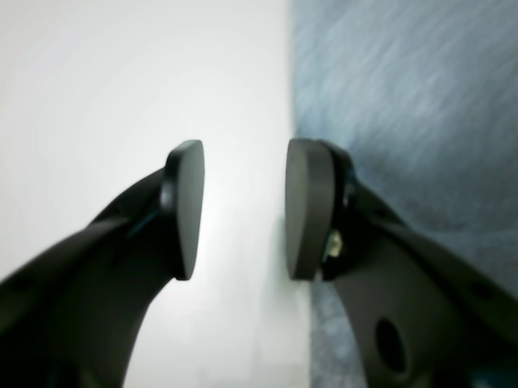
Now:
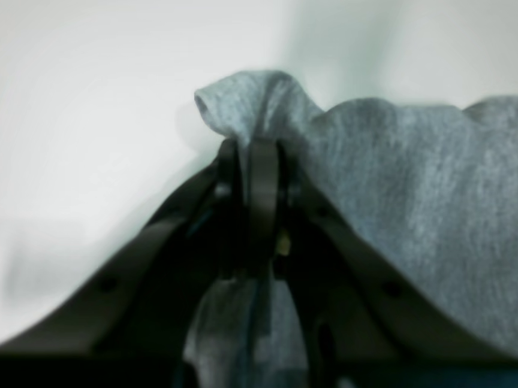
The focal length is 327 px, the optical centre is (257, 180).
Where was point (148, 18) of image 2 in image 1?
out of view
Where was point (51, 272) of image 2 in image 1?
[252, 16]
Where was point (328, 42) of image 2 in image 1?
out of view
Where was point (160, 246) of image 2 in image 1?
on the gripper
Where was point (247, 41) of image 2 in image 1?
out of view
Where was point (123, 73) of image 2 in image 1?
out of view
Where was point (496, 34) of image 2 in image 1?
out of view
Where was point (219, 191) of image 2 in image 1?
on the gripper
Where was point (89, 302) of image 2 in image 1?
on the gripper
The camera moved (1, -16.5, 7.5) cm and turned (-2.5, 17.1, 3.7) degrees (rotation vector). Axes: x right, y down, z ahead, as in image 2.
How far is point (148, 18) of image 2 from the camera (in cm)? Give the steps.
Same point in image 1: out of view, so can't triangulate
Depth by eye: about 14.4 cm
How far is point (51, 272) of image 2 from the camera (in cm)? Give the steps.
Same point in image 1: (252, 16)
Lens distortion: small
Without the rotation = (252, 16) rotated by (2.5, -17.1, -3.7) degrees = (137, -8)
Disparity in y = -8 - 272 = -280 px
Pixels from centre = -8 - 180 = -188 px
Depth = (focal length * move down - pixels from centre * move ahead) / disparity = (327 * (-16.5) - (-188) * 7.5) / (-280) = (-5395.5 - (-1410)) / (-280) = -3985.5 / (-280) = 14.2 cm
